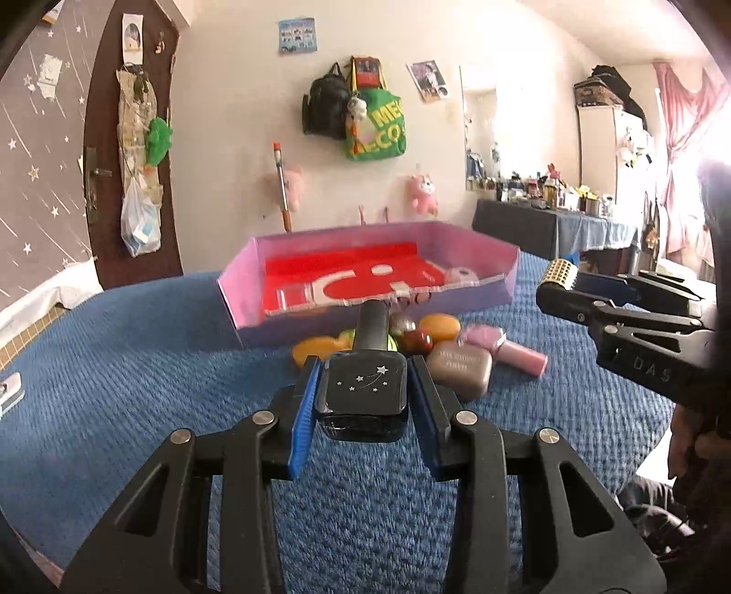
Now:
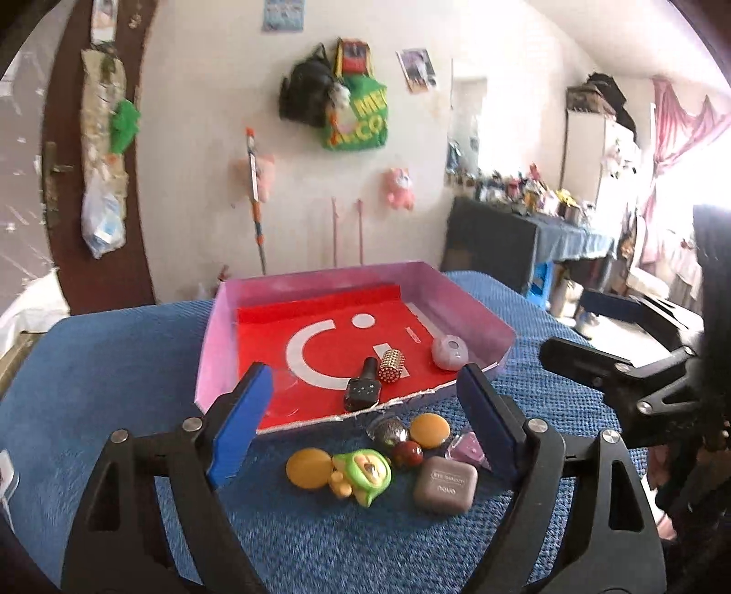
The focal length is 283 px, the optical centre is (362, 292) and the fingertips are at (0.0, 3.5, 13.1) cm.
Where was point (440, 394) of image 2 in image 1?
[448, 298]
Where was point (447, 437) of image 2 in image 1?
[457, 330]
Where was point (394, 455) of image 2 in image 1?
[402, 341]
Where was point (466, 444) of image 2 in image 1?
[477, 332]
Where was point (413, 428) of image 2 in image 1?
[423, 323]
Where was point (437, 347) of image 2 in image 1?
[448, 275]
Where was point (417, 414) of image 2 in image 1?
[426, 315]
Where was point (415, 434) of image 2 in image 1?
[424, 327]
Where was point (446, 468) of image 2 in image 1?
[456, 349]
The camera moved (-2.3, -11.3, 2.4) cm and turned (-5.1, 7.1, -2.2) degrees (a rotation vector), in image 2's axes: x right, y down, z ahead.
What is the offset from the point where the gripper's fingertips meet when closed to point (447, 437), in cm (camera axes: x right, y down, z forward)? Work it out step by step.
Match in image 1: (457, 330)
Lens distortion: too large to triangulate
Depth ≈ 21.7 cm
Right of the camera ≈ 7.5 cm
Down from the camera ≈ 12.8 cm
From the fingertips = (right, down, depth) - fingertips = (7.5, 12.8, 21.7) - (0.0, 3.5, 13.1) = (7.5, 9.3, 8.6) cm
Between the fingers? no
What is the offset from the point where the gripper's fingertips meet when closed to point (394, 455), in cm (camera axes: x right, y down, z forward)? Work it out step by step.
Match in image 1: (402, 341)
Lens distortion: too large to triangulate
Depth ≈ 20.1 cm
Right of the camera ≈ 2.5 cm
Down from the camera ≈ 13.3 cm
From the fingertips = (right, down, depth) - fingertips = (2.5, 13.3, 20.1) - (0.0, 3.5, 13.1) = (2.5, 9.8, 7.0) cm
Between the fingers? no
